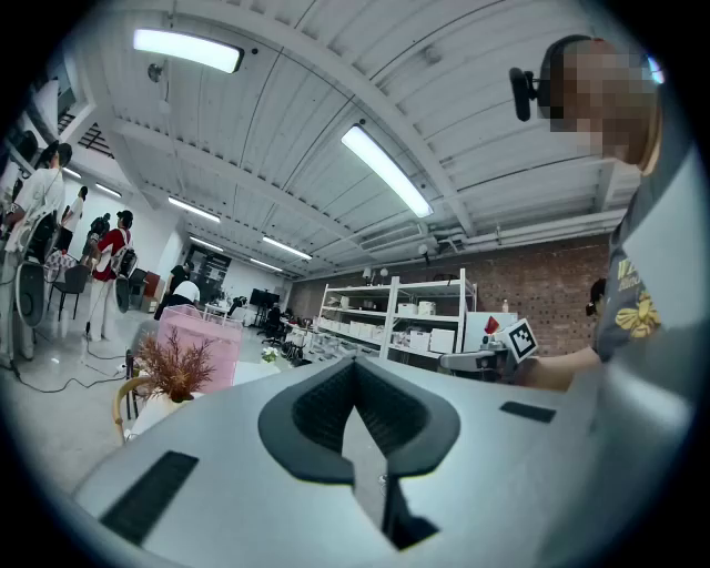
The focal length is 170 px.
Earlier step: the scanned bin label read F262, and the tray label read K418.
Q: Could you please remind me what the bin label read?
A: The bin label read F262.
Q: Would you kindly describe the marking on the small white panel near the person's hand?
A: It has a black and white square marker pattern on it.
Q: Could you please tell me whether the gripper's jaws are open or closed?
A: The gripper's jaws are partly open, with a gap between them.
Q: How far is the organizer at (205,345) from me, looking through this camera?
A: approx. 1.6 feet
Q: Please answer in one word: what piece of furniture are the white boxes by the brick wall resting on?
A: Shelves.
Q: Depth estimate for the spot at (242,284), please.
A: approx. 17.1 feet
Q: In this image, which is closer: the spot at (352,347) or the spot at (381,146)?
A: the spot at (381,146)
